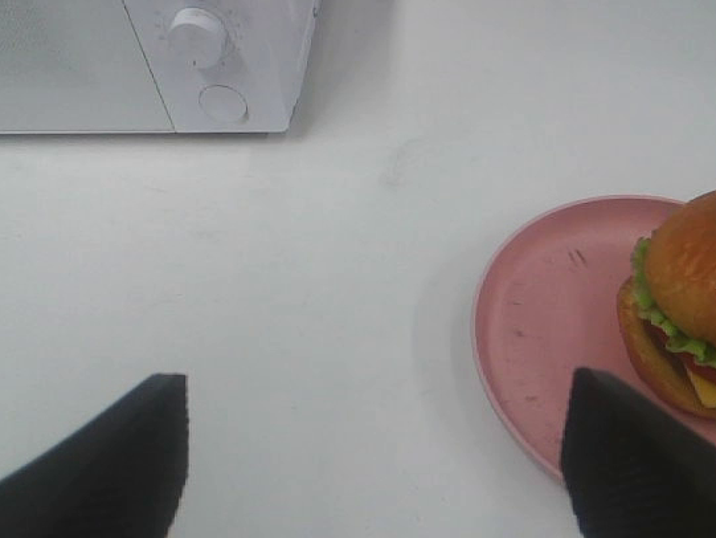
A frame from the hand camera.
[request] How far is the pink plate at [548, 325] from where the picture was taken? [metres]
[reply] 0.401 metres
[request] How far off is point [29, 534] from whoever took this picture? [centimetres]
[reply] 7.1 centimetres
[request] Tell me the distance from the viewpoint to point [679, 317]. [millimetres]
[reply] 331 millimetres
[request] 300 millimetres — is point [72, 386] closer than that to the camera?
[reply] No
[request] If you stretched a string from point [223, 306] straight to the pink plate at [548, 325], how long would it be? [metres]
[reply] 0.206 metres
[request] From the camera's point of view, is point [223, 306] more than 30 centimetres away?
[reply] Yes
